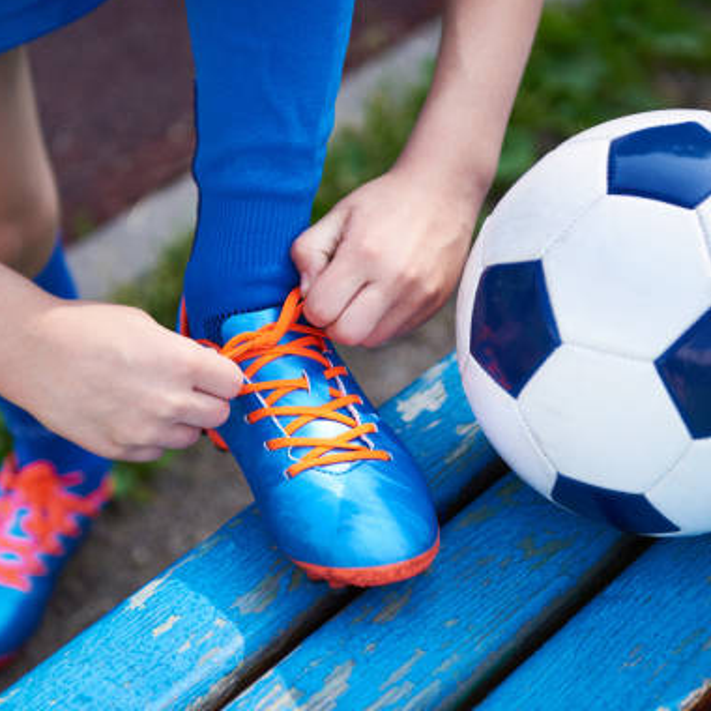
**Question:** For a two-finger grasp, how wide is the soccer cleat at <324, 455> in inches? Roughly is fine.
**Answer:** approx. 3 inches

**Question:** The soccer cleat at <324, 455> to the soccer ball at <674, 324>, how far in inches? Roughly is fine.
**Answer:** approx. 8 inches

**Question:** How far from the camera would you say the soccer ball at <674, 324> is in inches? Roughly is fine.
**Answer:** approx. 24 inches

